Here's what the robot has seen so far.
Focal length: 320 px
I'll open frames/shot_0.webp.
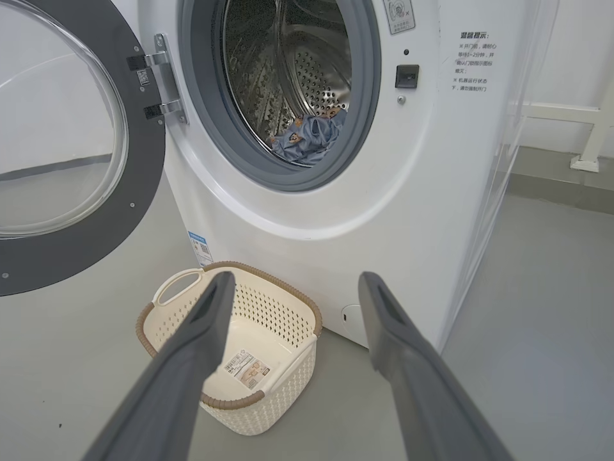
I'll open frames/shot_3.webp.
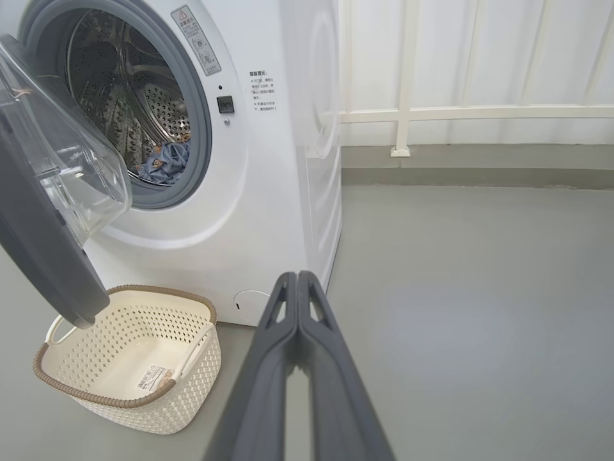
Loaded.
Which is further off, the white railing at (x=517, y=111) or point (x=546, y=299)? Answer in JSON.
{"answer": "white railing at (x=517, y=111)"}
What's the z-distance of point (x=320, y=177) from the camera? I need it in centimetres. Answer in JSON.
{"answer_cm": 55.0}
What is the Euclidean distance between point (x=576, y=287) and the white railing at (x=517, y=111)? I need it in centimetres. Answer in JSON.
{"answer_cm": 64.5}
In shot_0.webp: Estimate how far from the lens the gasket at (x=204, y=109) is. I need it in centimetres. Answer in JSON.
{"answer_cm": 49.2}
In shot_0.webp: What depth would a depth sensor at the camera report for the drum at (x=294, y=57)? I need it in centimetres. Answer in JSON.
{"answer_cm": 64.2}
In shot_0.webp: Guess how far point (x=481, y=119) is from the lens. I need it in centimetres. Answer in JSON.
{"answer_cm": 27.6}
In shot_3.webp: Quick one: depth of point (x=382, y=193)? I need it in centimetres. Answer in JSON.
{"answer_cm": 114.6}
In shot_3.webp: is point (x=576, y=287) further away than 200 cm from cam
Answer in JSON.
{"answer": false}
